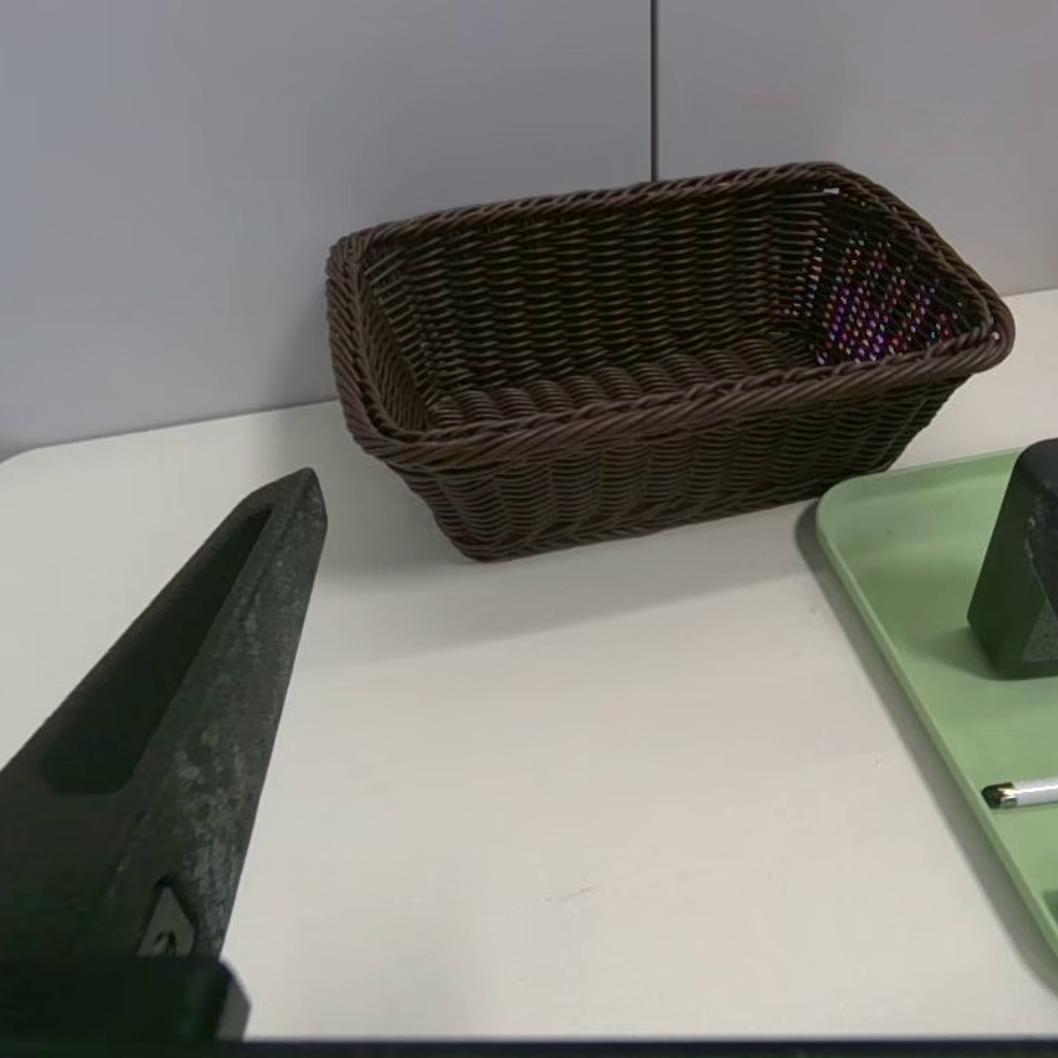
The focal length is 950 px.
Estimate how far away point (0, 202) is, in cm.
45.2
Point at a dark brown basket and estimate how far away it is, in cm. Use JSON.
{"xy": [650, 354], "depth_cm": 56.6}
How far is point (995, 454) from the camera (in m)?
0.48
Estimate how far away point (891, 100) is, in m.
0.52
